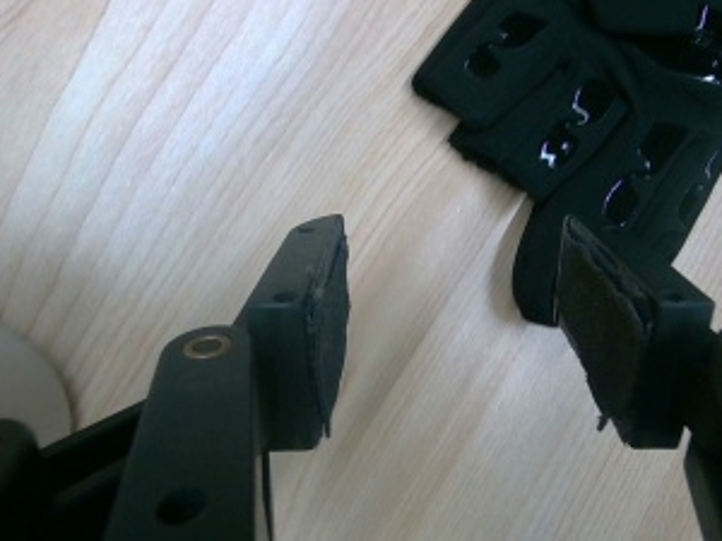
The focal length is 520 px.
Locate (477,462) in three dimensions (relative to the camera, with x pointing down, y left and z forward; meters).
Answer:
(0.058, -0.035, 0.155)

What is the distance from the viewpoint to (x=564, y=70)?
0.152 meters

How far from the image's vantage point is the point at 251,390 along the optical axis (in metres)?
0.069

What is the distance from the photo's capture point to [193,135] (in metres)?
0.162

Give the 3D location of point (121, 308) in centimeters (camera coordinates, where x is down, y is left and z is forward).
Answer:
(1.1, 6.7, 15.7)

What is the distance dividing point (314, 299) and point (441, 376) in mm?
84

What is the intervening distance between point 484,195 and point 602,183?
0.035 meters

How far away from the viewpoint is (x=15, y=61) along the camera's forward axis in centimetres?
16.2

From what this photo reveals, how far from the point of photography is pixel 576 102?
14.9cm

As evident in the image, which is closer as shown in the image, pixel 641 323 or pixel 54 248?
pixel 641 323

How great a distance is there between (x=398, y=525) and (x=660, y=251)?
113 mm

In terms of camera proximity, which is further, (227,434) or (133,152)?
(133,152)

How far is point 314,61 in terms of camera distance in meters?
0.164

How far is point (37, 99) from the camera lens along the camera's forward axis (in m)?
0.162

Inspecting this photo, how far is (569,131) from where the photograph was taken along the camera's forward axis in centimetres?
14.9

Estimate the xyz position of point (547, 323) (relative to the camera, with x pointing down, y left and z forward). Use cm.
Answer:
(1.6, -5.7, 15.4)

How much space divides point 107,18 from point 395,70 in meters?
0.088

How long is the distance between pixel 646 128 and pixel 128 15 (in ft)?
0.522

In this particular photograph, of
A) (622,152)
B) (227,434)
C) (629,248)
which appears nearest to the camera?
(227,434)

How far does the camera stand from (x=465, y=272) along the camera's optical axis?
0.160 metres

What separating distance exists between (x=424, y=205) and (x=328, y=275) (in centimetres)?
7.5

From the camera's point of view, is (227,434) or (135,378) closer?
(227,434)

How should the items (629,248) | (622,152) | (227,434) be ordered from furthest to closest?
(622,152) → (629,248) → (227,434)
